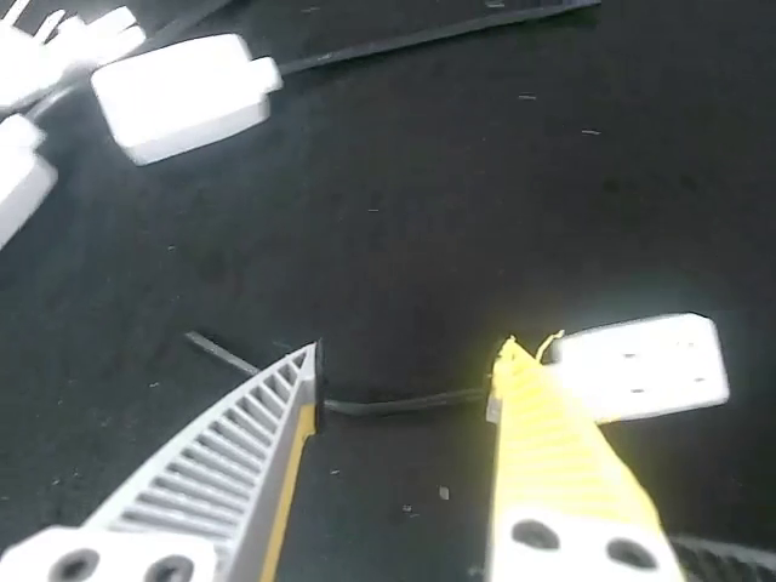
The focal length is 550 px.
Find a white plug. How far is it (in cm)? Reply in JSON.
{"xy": [173, 100], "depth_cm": 19.4}
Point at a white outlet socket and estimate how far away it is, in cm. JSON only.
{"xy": [643, 369], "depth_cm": 18.5}
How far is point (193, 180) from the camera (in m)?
0.207
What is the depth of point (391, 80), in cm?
22.1
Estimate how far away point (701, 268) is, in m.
0.213
